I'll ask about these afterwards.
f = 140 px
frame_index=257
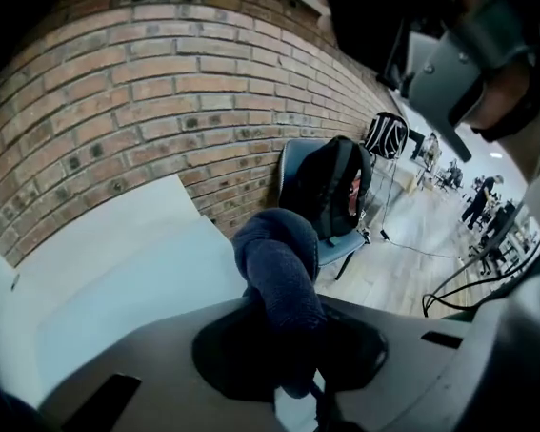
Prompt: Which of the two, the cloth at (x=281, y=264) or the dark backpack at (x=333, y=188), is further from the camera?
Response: dark backpack

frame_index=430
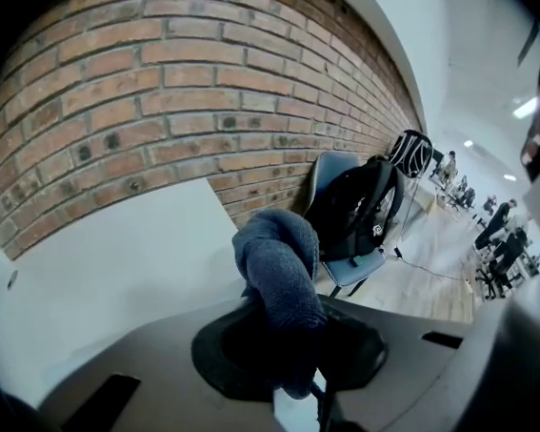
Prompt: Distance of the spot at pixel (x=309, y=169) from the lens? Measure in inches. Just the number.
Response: 25.1

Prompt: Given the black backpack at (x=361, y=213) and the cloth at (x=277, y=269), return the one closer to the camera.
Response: cloth

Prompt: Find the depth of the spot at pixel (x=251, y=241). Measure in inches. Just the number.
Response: 4.0

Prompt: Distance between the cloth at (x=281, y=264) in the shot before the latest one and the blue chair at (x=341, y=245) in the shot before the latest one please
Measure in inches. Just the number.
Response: 27.4

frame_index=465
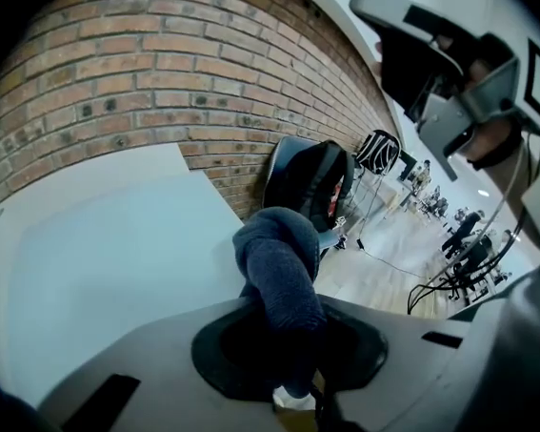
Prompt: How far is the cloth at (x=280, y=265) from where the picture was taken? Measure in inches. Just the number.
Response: 3.3

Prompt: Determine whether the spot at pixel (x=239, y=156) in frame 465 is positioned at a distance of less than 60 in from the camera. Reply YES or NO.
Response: YES

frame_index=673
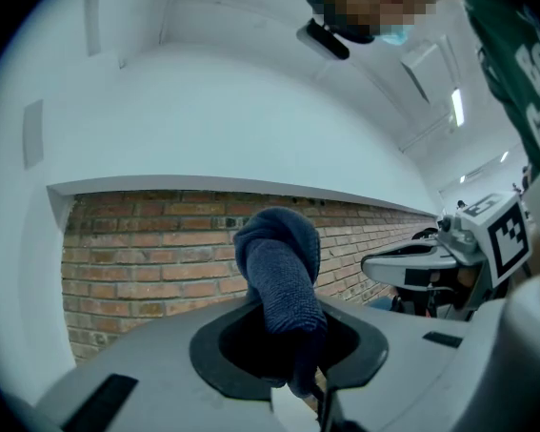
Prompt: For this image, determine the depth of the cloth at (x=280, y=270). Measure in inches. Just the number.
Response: 3.2

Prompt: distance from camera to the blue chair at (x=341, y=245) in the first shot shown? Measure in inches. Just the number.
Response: 26.3

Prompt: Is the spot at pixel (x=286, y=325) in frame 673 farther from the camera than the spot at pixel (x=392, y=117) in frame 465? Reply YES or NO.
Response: NO

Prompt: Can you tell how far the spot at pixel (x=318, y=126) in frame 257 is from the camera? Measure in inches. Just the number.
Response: 28.6

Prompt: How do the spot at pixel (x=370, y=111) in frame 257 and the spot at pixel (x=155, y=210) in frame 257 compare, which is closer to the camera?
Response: spot at pixel (x=155, y=210) in frame 257

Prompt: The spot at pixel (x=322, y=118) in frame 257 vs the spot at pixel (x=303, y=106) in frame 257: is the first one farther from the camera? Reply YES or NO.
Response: YES

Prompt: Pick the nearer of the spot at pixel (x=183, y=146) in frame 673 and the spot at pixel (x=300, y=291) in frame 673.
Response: spot at pixel (x=300, y=291) in frame 673

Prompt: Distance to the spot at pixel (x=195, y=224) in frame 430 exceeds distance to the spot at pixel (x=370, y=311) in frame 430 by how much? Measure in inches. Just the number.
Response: 7.9

